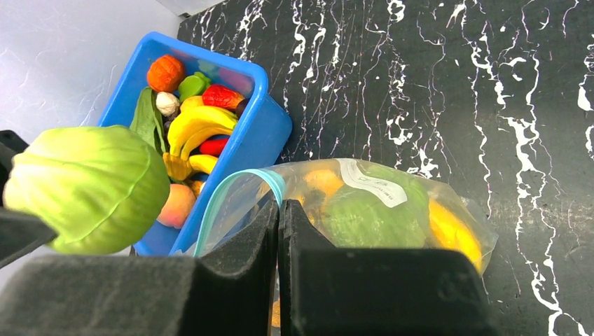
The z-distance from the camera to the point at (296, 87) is 51.3cm.
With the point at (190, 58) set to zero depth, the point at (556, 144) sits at -20.4cm.
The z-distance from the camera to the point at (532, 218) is 30.0cm.
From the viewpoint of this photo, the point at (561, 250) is 28.2cm away.
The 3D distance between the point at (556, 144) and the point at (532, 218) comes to 8.0cm.
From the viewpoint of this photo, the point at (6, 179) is 25.7cm away.
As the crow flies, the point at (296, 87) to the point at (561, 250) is 40.2cm.
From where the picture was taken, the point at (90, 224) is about 19.7cm away.
